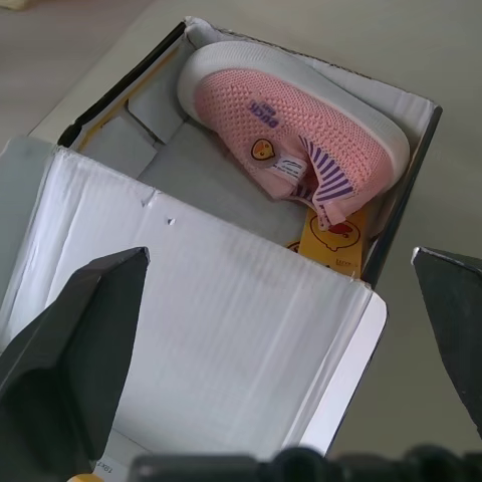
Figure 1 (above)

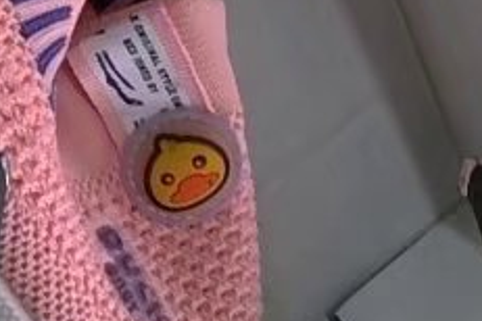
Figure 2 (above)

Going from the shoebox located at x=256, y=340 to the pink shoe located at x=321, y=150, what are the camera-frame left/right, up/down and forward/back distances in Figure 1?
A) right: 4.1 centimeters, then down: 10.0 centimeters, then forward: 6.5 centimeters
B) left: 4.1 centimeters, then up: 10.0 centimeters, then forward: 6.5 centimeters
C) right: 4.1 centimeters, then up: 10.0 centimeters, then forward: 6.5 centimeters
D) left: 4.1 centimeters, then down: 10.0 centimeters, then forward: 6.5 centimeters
C)
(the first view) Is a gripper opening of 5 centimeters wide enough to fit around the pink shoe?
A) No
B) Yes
A)
